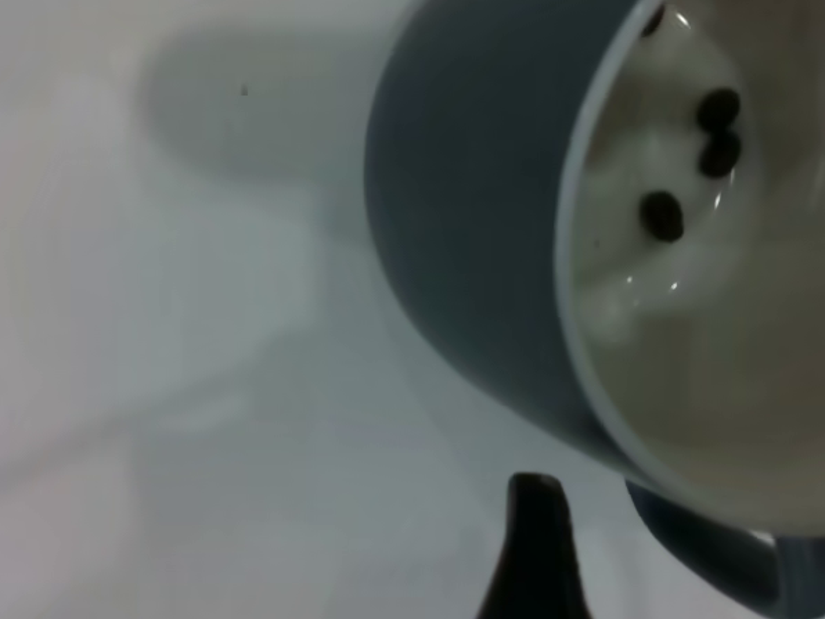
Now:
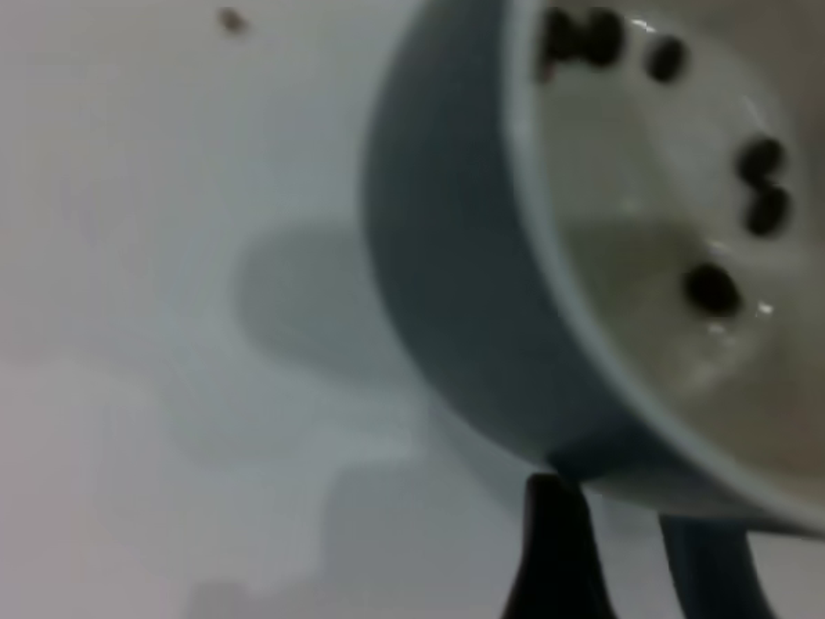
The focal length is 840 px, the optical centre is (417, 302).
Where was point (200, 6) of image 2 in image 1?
out of view
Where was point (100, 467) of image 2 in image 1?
out of view
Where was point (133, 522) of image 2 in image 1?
out of view
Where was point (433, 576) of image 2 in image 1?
out of view
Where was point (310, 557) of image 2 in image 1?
out of view
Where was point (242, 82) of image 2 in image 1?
out of view
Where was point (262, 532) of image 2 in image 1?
out of view
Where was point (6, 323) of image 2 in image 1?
out of view
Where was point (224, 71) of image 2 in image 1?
out of view
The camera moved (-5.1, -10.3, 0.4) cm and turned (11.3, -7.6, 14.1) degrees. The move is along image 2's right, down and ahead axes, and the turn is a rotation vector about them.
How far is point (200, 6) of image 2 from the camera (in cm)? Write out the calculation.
Match in image 1: out of view, so can't triangulate
Depth by eye ≈ 16.5 cm
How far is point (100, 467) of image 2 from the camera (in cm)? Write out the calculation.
Match in image 1: out of view, so can't triangulate
Depth by eye ≈ 16.1 cm
